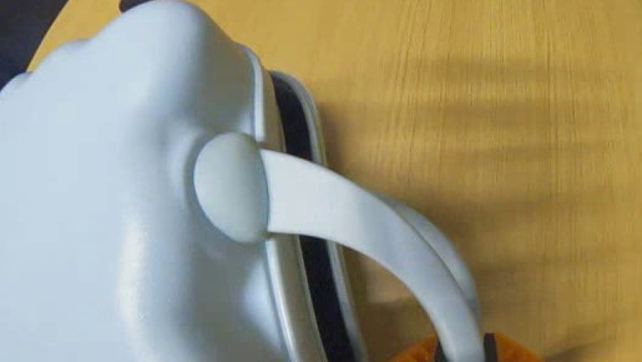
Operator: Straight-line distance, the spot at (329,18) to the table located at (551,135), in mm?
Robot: 211 mm
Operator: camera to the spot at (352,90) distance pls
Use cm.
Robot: 28.7 cm
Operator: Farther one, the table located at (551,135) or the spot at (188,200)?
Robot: the table located at (551,135)
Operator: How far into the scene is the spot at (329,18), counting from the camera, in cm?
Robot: 31.1 cm
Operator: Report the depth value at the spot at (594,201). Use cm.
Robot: 23.6 cm
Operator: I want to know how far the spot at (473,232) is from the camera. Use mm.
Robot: 244 mm
